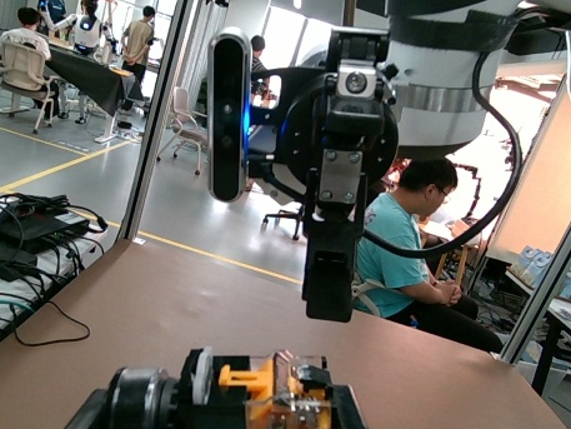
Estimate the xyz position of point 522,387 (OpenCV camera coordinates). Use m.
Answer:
(0.638, 0.466, 1.330)

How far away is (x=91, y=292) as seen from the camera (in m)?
1.061

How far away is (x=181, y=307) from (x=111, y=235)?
378 mm

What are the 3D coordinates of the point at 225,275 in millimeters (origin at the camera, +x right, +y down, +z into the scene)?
(-176, 178, 1396)

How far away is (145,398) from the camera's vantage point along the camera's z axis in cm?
13.3

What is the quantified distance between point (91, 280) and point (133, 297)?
0.108 m

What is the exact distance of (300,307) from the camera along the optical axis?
1366mm

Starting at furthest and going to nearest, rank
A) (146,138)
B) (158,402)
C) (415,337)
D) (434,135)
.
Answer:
(415,337)
(146,138)
(434,135)
(158,402)

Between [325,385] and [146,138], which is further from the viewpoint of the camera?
[146,138]

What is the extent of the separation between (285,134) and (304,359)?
0.184 meters

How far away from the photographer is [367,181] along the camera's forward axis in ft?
1.018

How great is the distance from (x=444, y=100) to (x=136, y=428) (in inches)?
11.69

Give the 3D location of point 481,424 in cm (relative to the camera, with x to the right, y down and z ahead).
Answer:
(42.9, 46.1, 107.6)

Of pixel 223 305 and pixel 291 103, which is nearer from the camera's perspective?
pixel 291 103

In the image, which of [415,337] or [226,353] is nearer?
[226,353]

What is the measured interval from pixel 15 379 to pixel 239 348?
1.482 ft

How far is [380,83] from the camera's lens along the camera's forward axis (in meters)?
0.289

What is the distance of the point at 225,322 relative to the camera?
3.719 ft

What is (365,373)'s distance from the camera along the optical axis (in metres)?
1.124

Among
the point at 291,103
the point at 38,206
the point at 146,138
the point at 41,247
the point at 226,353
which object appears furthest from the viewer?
the point at 146,138

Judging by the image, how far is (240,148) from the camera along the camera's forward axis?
0.313 metres

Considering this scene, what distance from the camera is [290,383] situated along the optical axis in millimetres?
141

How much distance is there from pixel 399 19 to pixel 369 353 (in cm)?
102.5
